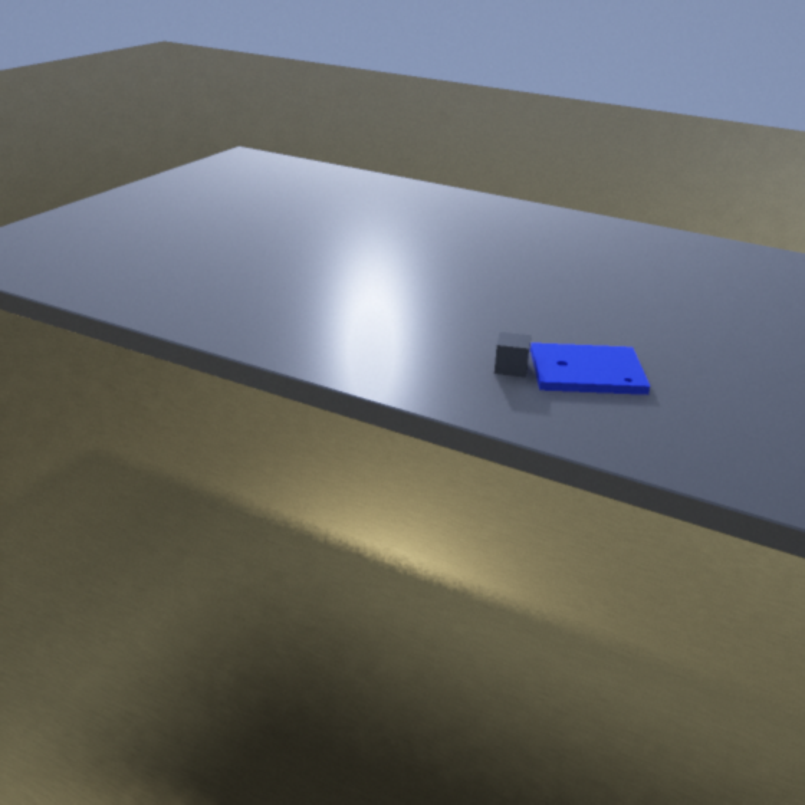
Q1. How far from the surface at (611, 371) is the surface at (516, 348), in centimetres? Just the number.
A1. 11

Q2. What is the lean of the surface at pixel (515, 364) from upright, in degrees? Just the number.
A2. 0

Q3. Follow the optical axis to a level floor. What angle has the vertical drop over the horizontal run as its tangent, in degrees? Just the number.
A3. 29

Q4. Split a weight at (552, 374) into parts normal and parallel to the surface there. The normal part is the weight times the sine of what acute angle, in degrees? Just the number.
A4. 89

